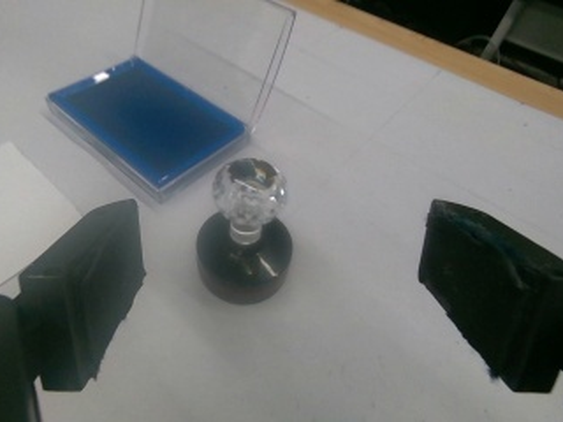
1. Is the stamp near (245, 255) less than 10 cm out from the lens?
No
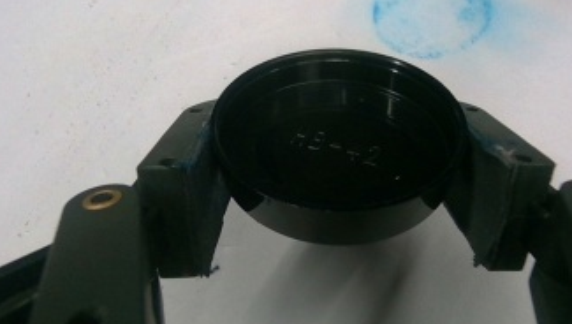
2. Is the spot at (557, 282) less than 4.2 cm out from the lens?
No
